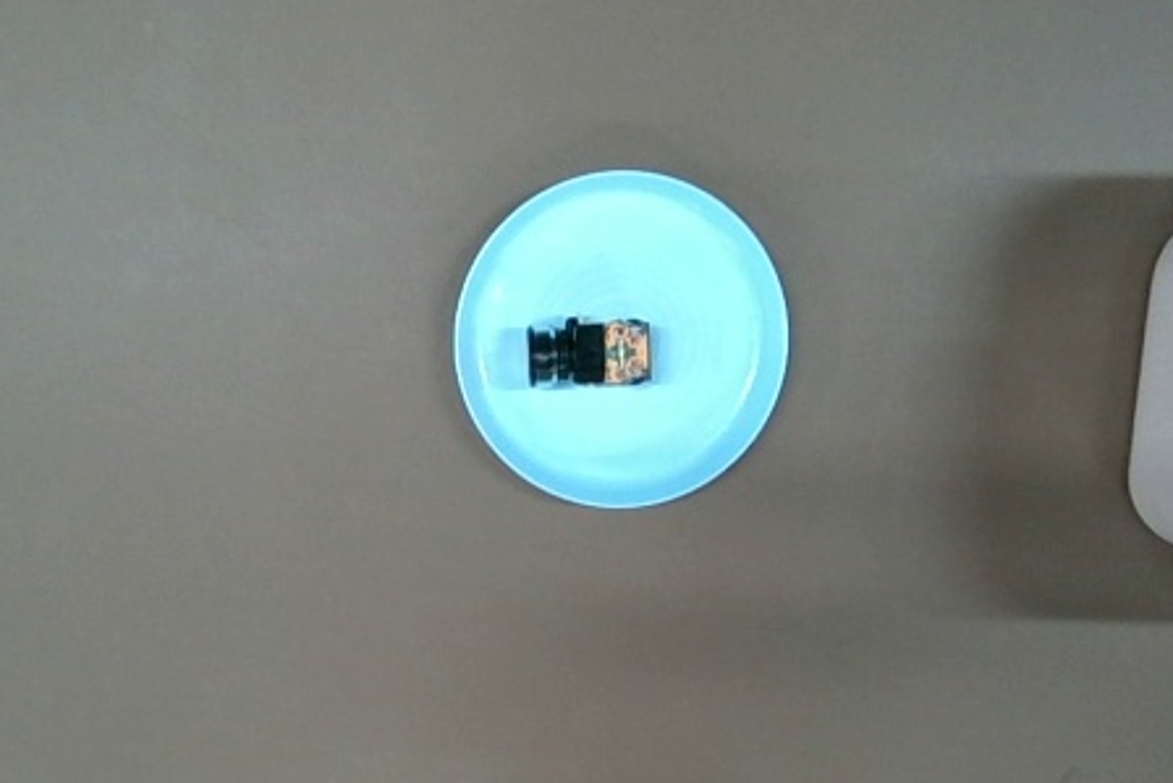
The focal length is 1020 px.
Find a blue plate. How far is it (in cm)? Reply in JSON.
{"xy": [611, 244], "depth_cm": 56.7}
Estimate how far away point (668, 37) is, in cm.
55.5
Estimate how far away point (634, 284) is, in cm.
57.2
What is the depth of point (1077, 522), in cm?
60.0
